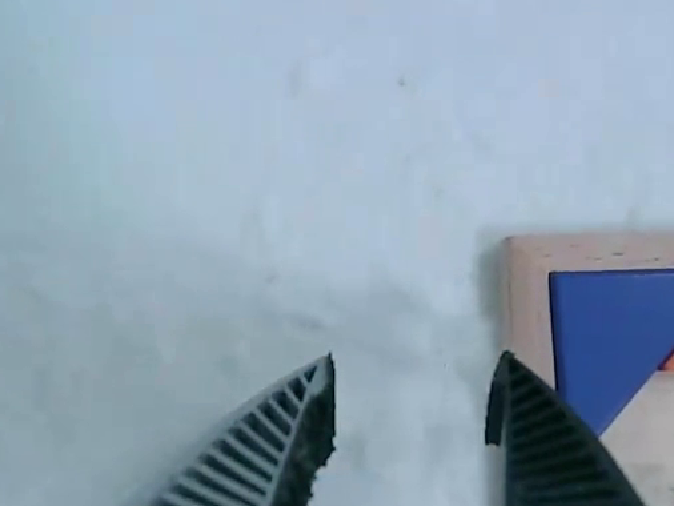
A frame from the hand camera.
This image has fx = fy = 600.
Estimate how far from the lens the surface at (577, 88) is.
The camera is 15.2 centimetres from the surface at (577, 88).
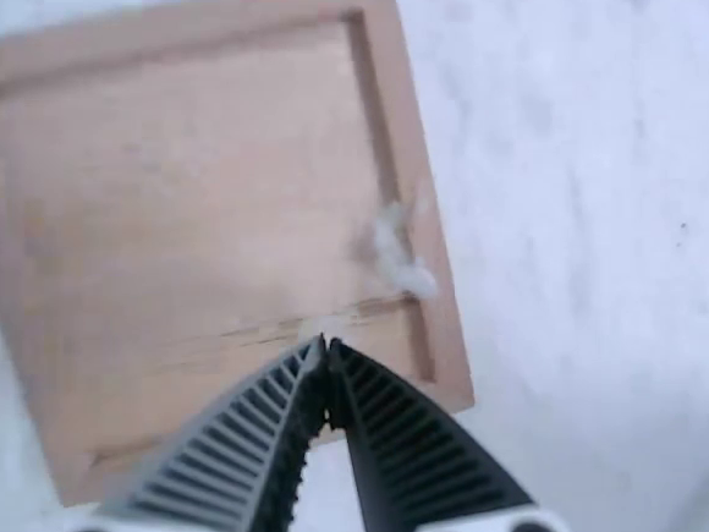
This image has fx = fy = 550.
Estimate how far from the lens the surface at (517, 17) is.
The camera is 13.8 centimetres from the surface at (517, 17).
